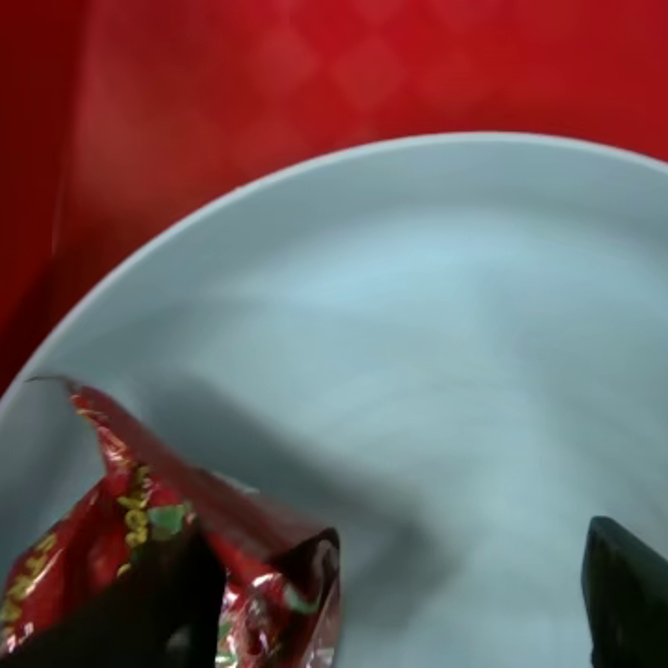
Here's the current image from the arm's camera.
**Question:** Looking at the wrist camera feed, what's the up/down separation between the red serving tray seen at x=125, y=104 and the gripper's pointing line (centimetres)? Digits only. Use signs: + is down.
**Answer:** -6.1

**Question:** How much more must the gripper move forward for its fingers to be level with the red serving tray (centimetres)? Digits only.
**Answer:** 5.6

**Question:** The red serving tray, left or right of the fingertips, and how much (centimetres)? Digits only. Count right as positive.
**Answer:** -5.5

